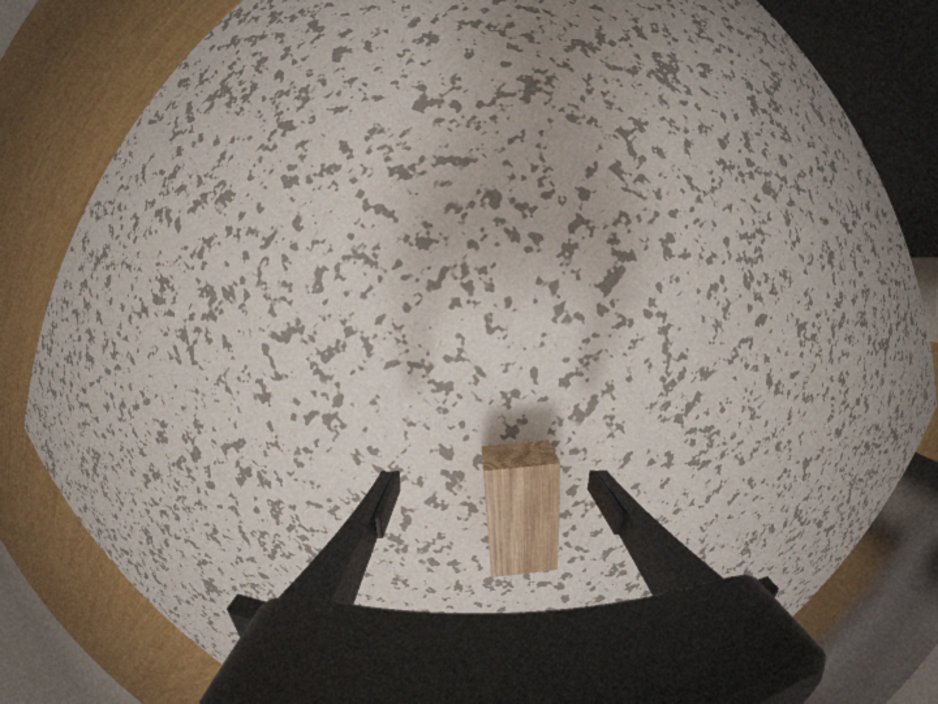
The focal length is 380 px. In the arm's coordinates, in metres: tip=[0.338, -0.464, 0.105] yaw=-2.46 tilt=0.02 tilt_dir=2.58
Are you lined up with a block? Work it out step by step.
Block: pixel (521, 507)
Spot straight below the gripper: (490, 442)
Error right in the image ≈ 0.014 m
Error up in the image ≈ -0.021 m
Image right, in the arm's axes = (cos(yaw), sin(yaw)) = (cos(-2.46), sin(-2.46)) = (-0.777, -0.630)
Image up, in the arm's axes = (-sin(yaw), cos(yaw)) = (0.630, -0.777)
Move = error right × image right + error up × image up = 0.014 × (-0.777, -0.630) + (-0.021) × (0.630, -0.777) = (-0.024, 0.007) m
Target = tip + move = (0.338, -0.464) + (-0.024, 0.007) = (0.314, -0.457) m
Distance to move = √((-0.024)² + 0.007²) = 0.025 m
Lined up (within 0.02 m)? 0.025 ≥ 0.02, so no
